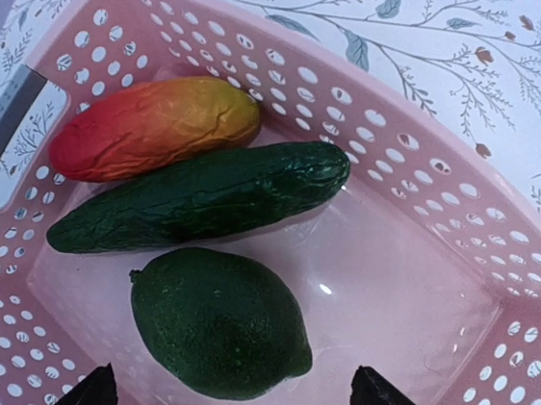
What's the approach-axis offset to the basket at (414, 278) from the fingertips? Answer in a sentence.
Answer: The fingertips would draw even with the basket at (414, 278) after a forward move of 6.9 cm.
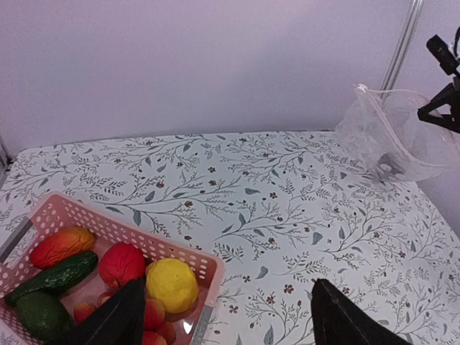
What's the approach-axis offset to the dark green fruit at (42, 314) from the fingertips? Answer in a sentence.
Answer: The fingertips would draw even with the dark green fruit at (42, 314) after a forward move of 4.4 cm.
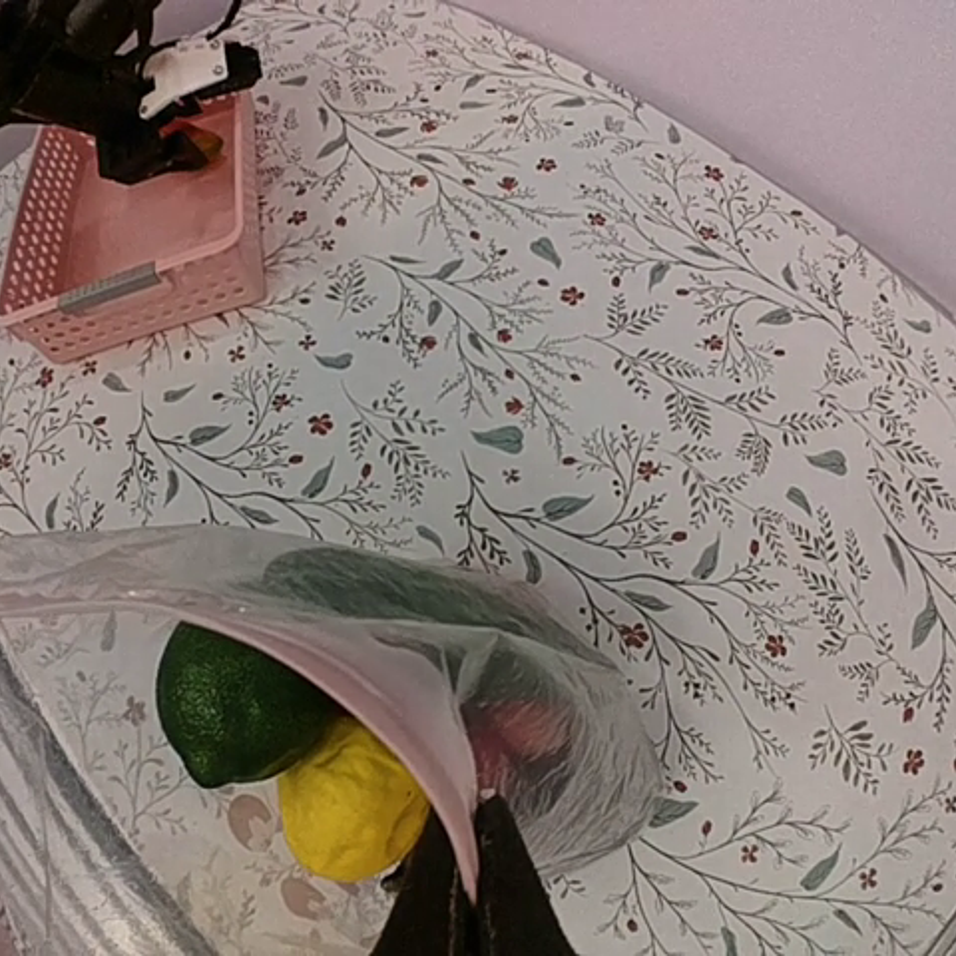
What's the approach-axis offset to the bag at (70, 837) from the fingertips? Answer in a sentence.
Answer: The fingertips would draw even with the bag at (70, 837) after a forward move of 15.4 cm.
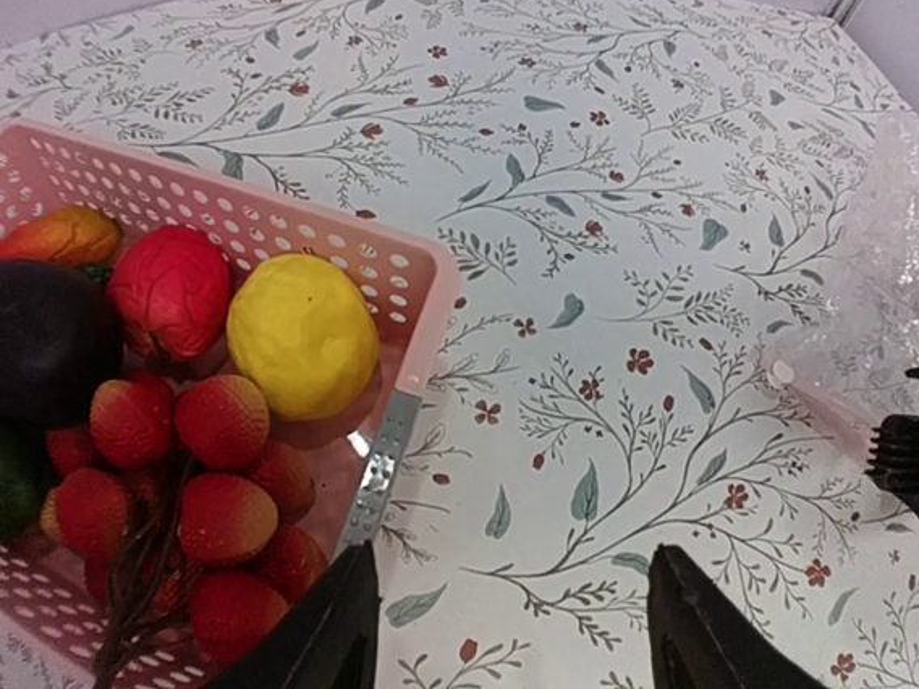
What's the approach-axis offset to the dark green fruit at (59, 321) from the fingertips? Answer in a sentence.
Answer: The fingertips would draw even with the dark green fruit at (59, 321) after a forward move of 8.0 cm.
